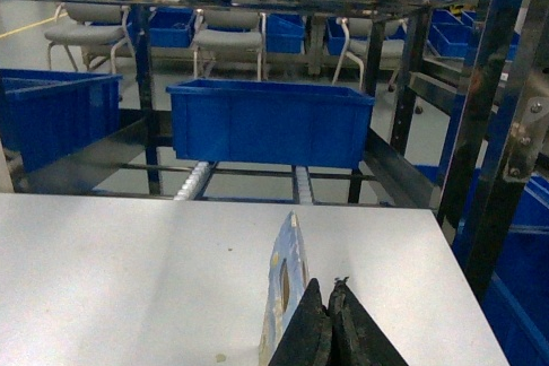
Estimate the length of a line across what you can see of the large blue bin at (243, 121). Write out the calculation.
True span ≈ 45.6 cm
Edges: (171, 118), (368, 128)
Apparent span = sqrt((368 - 171)^2 + (128 - 118)^2) = 197 px
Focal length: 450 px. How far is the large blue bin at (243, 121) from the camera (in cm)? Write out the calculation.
Depth = focal length * true span / apparent span = 450 * 45.6 / 197 = 104.2 cm
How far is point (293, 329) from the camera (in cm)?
8.1
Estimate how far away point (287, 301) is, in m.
0.291
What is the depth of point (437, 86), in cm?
97.7
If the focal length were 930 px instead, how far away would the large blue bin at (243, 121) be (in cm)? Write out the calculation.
Depth = focal length * true span / apparent span = 930 * 45.6 / 197 = 215.3 cm
